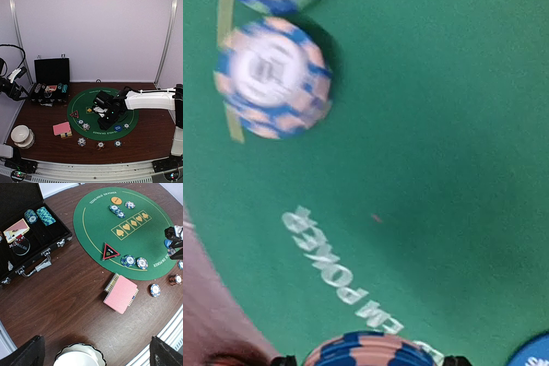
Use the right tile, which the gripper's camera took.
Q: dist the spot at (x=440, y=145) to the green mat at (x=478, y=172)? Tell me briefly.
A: Going straight from the spot at (x=440, y=145) to the green mat at (x=478, y=172) covers 2.0cm.
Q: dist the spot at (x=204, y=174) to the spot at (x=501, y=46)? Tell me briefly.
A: Going straight from the spot at (x=204, y=174) to the spot at (x=501, y=46) covers 13.9cm.
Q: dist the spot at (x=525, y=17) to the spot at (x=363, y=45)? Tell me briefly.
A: Going straight from the spot at (x=525, y=17) to the spot at (x=363, y=45) covers 7.3cm.
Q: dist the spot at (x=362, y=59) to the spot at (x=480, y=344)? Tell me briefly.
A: Going straight from the spot at (x=362, y=59) to the spot at (x=480, y=344) covers 13.9cm.
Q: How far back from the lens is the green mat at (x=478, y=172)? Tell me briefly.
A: The range from the camera to the green mat at (x=478, y=172) is 14.9cm.
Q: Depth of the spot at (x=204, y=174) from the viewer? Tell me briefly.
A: From the lens, the spot at (x=204, y=174) is about 15.2cm away.
